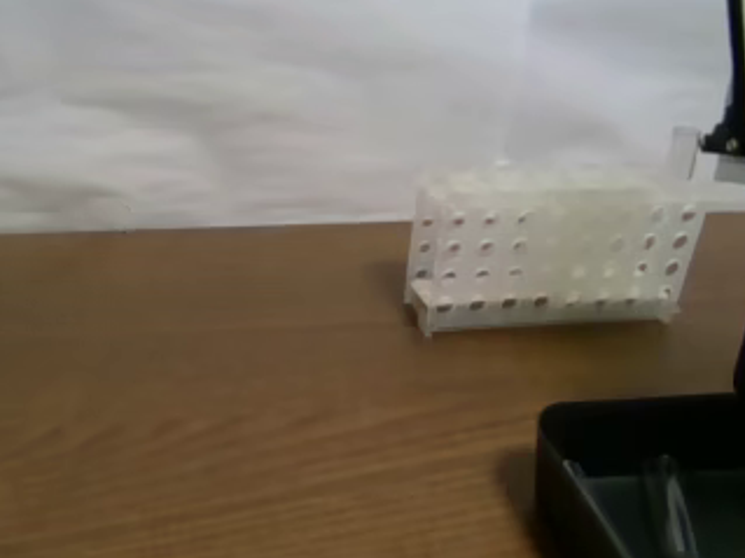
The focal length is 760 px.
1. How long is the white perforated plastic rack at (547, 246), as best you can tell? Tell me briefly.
The longest side of the white perforated plastic rack at (547, 246) is approximately 0.185 meters.
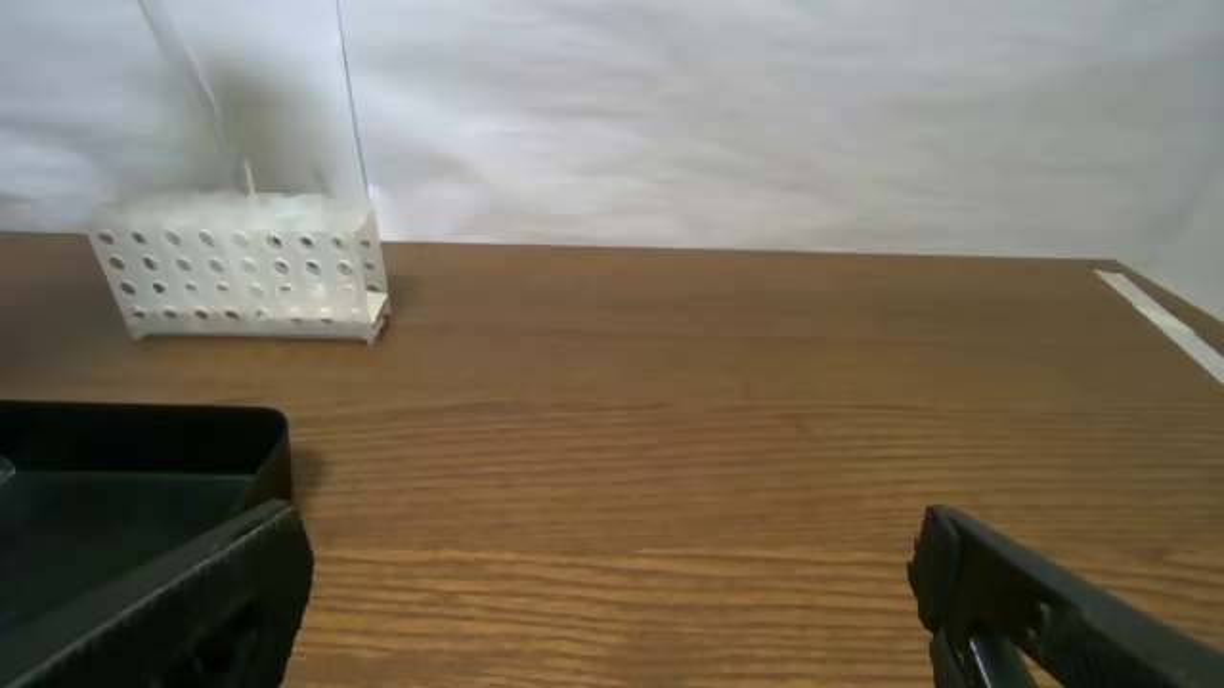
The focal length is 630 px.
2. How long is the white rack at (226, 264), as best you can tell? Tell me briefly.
The longest side of the white rack at (226, 264) is approximately 0.190 meters.
